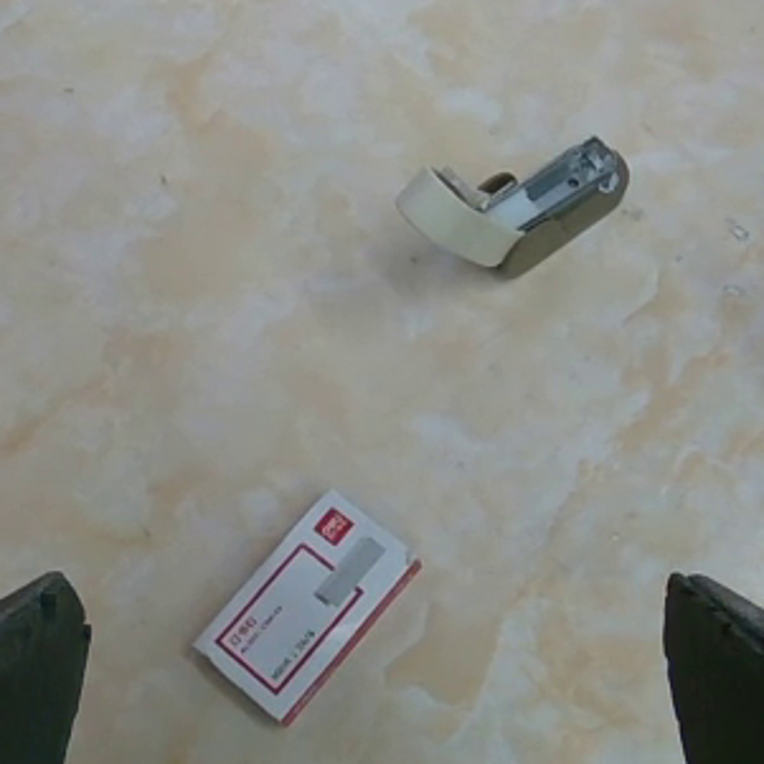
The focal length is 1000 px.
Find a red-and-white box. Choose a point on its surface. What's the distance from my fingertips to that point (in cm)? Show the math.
Where the fingertips would meet: pixel (374, 604), depth ≈ 14.9 cm
Red-and-white box: pixel (336, 574), depth ≈ 31.8 cm
Forward = object depth - fingertip depth = 31.8 - 14.9 = 16.9 cm
Right of the fingertips ≈ -1.1 cm
Down from the fingertips ≈ 1.2 cm
Straight-line distance = √(forward² + right² + down²) = √(16.9² + (-1.1)² + 1.2²) = 17.0 cm
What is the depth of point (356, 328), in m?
0.357
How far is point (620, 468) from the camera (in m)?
0.336
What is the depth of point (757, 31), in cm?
38.7
